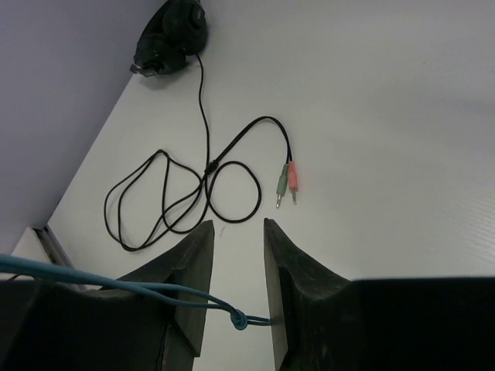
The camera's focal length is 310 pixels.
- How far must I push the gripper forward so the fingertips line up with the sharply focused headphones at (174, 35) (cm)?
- 39.7 centimeters
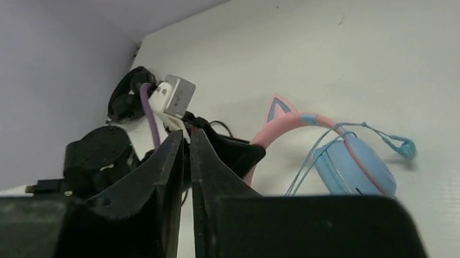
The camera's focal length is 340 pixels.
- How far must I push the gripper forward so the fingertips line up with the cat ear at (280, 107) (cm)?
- 19.6 centimeters
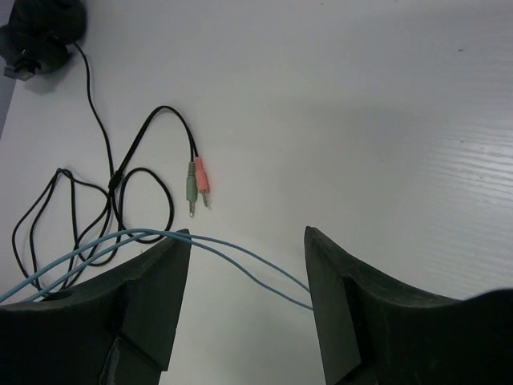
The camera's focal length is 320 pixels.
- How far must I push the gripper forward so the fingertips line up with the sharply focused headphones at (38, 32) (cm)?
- 32.4 centimeters
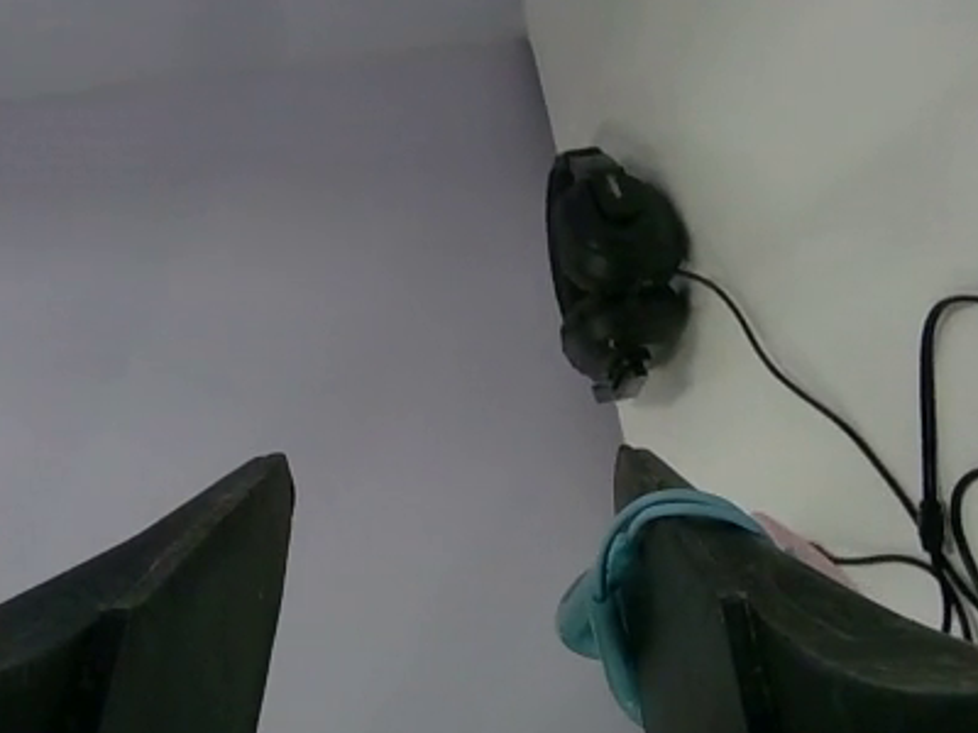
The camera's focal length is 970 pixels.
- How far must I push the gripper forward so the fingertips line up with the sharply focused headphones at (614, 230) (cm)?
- 32.8 centimeters
